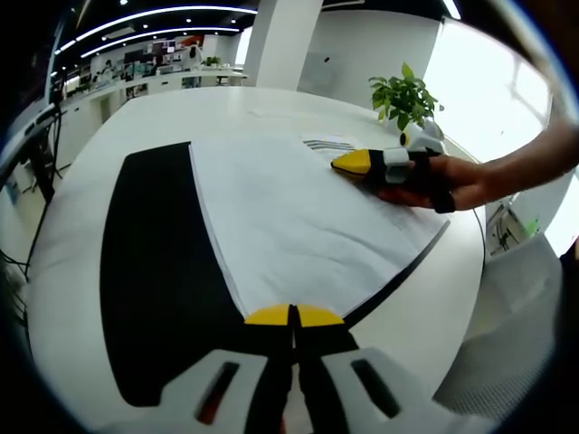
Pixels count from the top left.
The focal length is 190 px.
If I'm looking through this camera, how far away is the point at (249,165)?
about 235mm
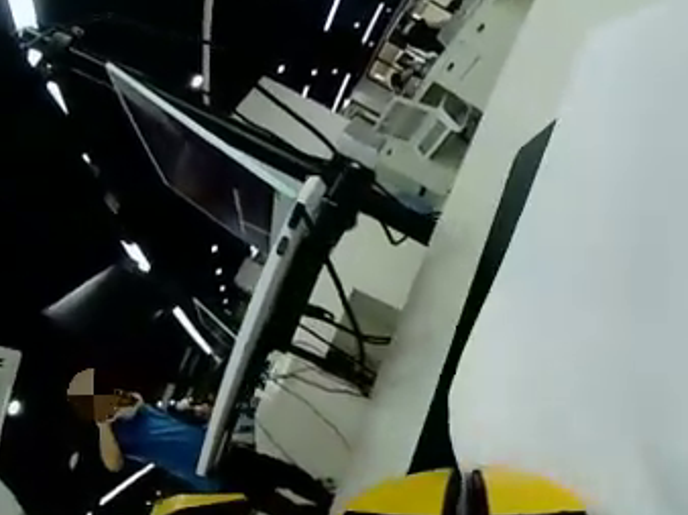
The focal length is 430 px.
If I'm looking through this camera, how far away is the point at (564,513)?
about 73mm
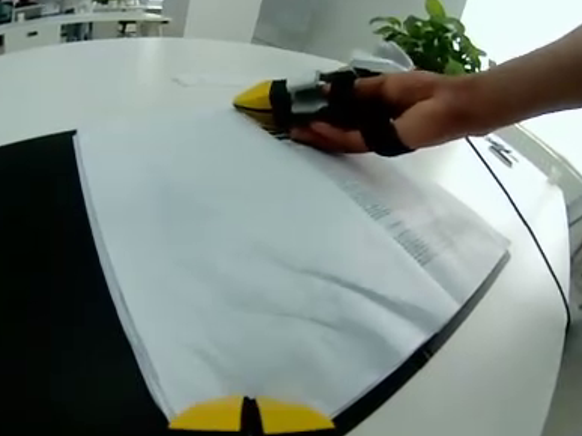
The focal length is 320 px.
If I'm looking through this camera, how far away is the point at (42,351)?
about 97mm
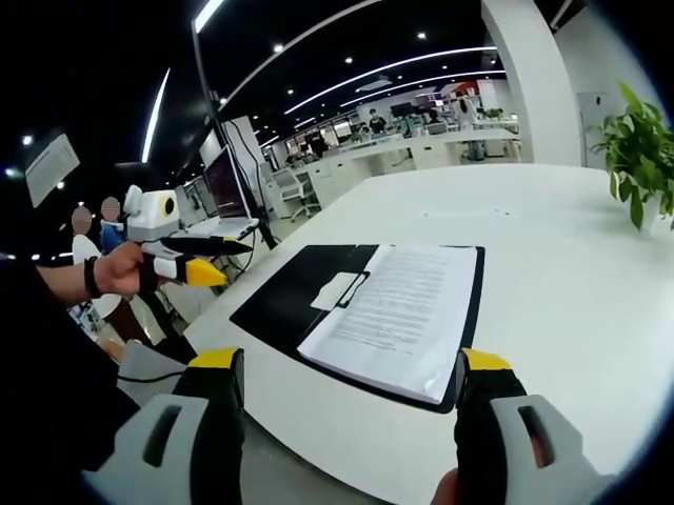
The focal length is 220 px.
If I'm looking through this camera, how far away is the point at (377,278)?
about 408mm
